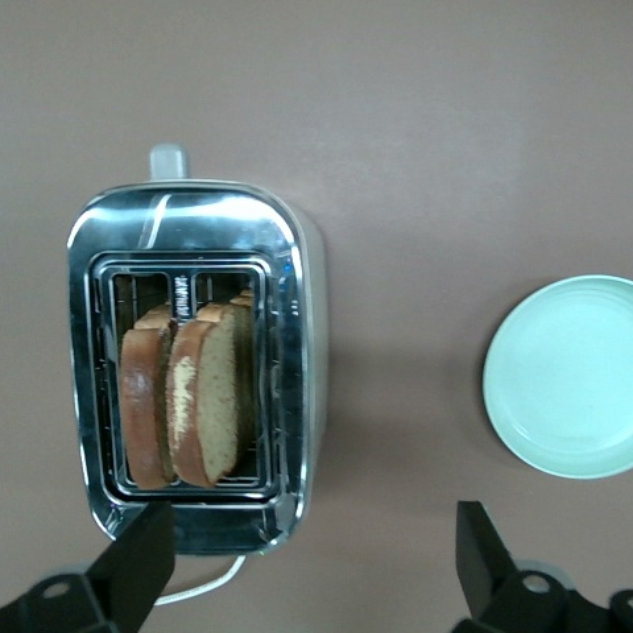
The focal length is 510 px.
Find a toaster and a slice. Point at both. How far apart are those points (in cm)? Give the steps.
Toaster: pixel (176, 240), depth ≈ 30.8 cm
Slice: pixel (147, 343), depth ≈ 28.9 cm
Difference across the image ≈ 6.2 cm
Depth difference = 30.8 - 28.9 = 1.9 cm
Straight-line distance = √(difference across the image² + depth difference²) = √(6.2² + 1.9²) = 6.5 cm
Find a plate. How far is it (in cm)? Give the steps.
Position in the image: (588, 383)
Edge pixels: (589, 276), (589, 478)
Apparent size = 478 - 276 = 202 px
True size ≈ 19.9 cm
Depth = focal length · true size / apparent size = 510 · 19.9 / 202 = 50.2 cm
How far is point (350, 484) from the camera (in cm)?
52.7
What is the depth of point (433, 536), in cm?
53.3
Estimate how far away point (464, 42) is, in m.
0.46
